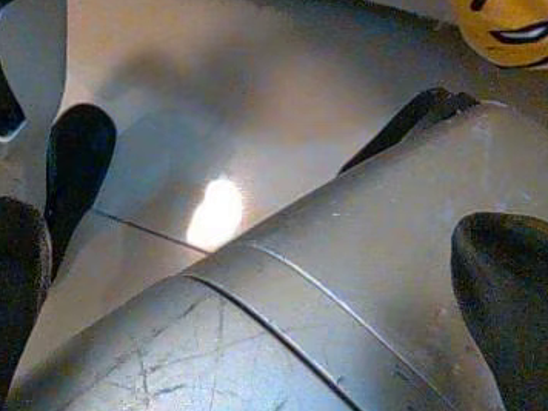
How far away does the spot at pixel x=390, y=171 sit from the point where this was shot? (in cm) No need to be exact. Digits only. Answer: 16
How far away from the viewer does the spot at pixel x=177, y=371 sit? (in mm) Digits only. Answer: 102
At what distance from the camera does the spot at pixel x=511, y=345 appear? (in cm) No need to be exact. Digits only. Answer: 9
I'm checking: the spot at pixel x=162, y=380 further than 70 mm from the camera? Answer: Yes
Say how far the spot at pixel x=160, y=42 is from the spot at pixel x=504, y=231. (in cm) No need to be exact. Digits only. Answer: 56
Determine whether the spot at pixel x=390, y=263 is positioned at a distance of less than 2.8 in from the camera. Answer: No
